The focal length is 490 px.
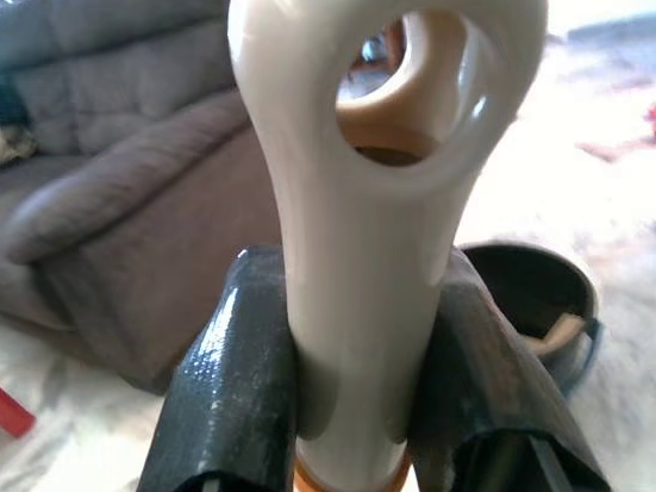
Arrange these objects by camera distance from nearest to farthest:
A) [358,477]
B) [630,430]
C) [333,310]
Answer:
[333,310] → [358,477] → [630,430]

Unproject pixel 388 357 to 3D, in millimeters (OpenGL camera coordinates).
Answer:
(8, -15, -65)

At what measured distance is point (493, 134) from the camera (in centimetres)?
8.1

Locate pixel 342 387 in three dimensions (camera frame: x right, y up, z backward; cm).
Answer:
(0.2, -2.0, -6.8)

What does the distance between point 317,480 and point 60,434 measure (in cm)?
130.0

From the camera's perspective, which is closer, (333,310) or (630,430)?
(333,310)

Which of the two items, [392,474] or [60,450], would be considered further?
[60,450]

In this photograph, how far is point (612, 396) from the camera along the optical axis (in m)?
0.913

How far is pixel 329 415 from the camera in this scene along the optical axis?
72 mm

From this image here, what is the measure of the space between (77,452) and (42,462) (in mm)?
83

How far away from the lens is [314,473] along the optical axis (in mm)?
85

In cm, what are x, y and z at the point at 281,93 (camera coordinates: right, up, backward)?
(-0.7, 2.3, -7.4)

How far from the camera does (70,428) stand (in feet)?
3.770

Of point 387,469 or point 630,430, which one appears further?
point 630,430

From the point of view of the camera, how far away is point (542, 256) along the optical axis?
2.799 feet

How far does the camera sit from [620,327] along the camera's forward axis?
1.020m

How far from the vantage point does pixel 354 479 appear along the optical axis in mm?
85

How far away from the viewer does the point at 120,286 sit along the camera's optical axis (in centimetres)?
92.9

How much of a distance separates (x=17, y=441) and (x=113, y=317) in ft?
1.637

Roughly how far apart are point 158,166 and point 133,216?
11.7cm

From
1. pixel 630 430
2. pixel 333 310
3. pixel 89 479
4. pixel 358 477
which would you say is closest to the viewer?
pixel 333 310

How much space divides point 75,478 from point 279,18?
1.220 metres
